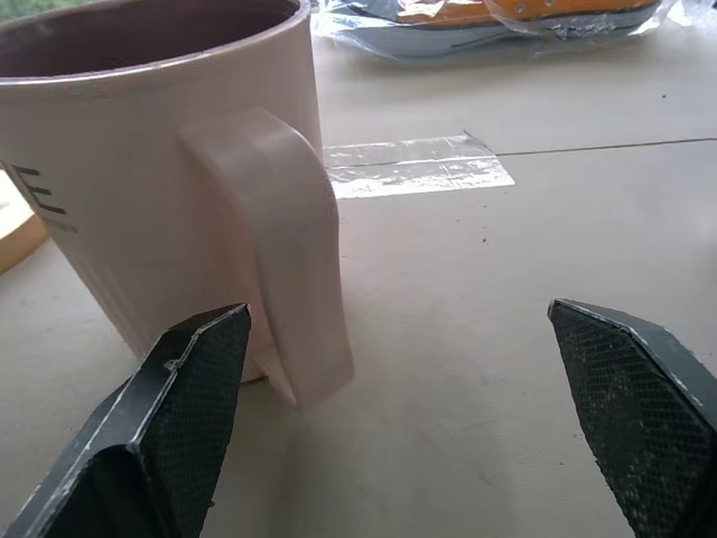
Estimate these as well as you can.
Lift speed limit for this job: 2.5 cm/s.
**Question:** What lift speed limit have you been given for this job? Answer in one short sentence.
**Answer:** The lift speed limit is 2.5 cm/s.

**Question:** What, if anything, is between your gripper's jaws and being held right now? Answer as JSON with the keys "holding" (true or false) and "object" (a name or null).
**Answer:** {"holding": false, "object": null}

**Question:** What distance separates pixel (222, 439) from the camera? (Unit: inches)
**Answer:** 3.2 in

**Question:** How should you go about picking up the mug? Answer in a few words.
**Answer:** Grip its handle gently, keeping it upright.

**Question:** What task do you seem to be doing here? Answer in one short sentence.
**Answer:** I seem to be reaching in with open jaws, probably to pick up the pink mug.

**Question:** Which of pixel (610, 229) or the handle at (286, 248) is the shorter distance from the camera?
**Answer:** the handle at (286, 248)

